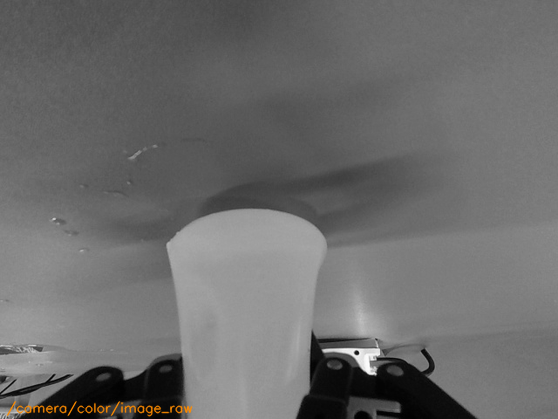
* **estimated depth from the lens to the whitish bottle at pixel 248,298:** 112 millimeters.
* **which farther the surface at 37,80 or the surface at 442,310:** The surface at 442,310.
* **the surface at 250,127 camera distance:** 99 millimeters.
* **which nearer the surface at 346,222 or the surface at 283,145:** The surface at 283,145.
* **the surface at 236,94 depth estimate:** 88 millimeters.
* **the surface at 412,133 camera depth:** 103 millimeters.
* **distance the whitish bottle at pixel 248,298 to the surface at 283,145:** 51 millimeters.
